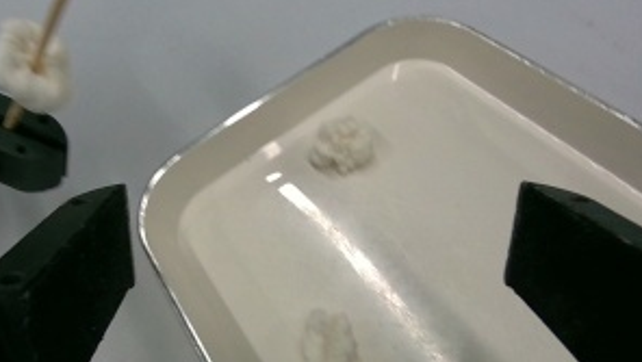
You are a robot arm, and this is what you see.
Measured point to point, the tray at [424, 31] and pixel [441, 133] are 0.046 m apart.
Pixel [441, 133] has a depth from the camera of 0.186 m.
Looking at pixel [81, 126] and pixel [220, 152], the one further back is pixel [81, 126].
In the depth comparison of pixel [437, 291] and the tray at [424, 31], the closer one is pixel [437, 291].
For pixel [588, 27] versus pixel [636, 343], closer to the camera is pixel [636, 343].
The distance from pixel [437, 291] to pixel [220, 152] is 0.095 m.
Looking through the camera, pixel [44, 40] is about 0.135 m away.
